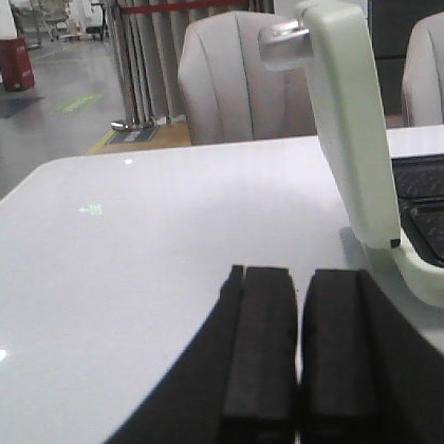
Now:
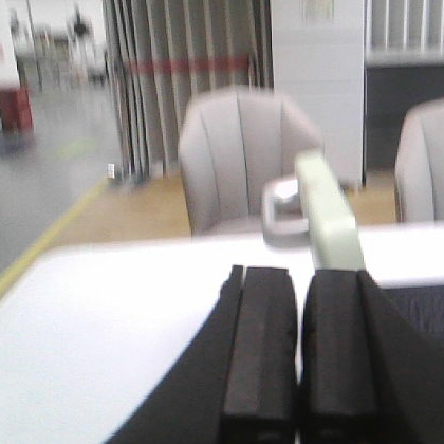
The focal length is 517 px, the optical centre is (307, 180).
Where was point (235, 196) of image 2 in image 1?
[239, 124]
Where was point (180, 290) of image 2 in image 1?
[181, 185]
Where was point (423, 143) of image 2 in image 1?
[431, 52]
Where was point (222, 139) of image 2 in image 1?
[222, 65]
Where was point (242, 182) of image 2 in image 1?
[245, 110]
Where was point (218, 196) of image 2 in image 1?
[221, 124]
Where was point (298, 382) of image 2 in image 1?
on the gripper
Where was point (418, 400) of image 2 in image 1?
on the gripper
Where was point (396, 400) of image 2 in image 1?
on the gripper
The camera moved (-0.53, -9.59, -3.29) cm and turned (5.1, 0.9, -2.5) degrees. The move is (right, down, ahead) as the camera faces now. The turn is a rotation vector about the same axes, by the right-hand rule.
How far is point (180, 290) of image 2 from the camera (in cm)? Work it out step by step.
Same point in image 1: (181, 185)
Lens distortion: small
With the camera's turn undone = (181, 185) rotated by (-5.1, -0.9, 2.5) degrees = (171, 226)
Parallax in y = 226 - 290 = -64 px
Pixels from centre = 226 - 180 = 46 px
Depth = (focal length * move down - pixels from centre * move ahead) / parallax = (517 * (-9.59) - 46 * (-3.29)) / (-64) = (-4958.03 - (-151.34)) / (-64) = -4806.69 / (-64) = 75.1 cm
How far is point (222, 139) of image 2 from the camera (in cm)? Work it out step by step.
Same point in image 1: (222, 65)
Lens distortion: small
With the camera's turn undone = (222, 65) rotated by (-5.1, -0.9, 2.5) degrees = (219, 109)
Parallax in y = 109 - 139 = -30 px
Pixels from centre = 109 - 180 = -71 px
Depth = (focal length * move down - pixels from centre * move ahead) / parallax = (517 * (-9.59) - (-71) * (-3.29)) / (-30) = (-4958.03 - 233.59) / (-30) = -5191.62 / (-30) = 173.1 cm
